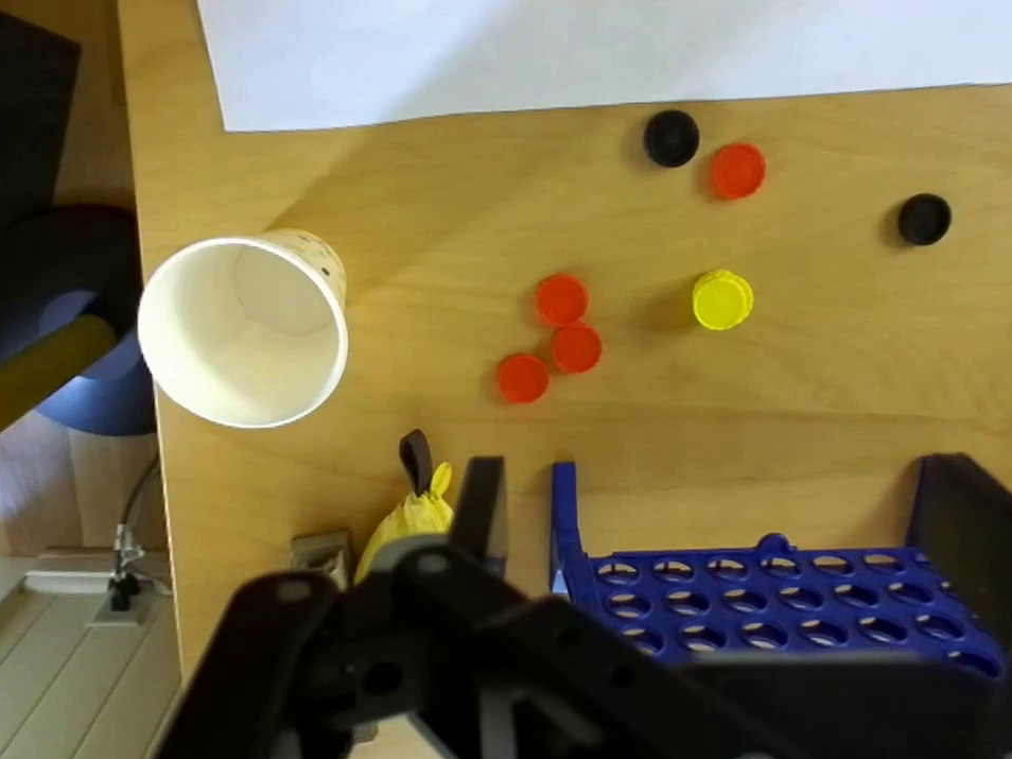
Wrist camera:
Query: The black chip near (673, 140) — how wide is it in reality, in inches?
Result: 1.3
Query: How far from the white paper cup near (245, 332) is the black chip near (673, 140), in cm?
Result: 26.6
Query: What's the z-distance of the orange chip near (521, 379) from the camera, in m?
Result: 0.486
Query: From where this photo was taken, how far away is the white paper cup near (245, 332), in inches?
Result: 17.4
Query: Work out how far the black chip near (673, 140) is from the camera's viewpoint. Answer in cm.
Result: 44.2
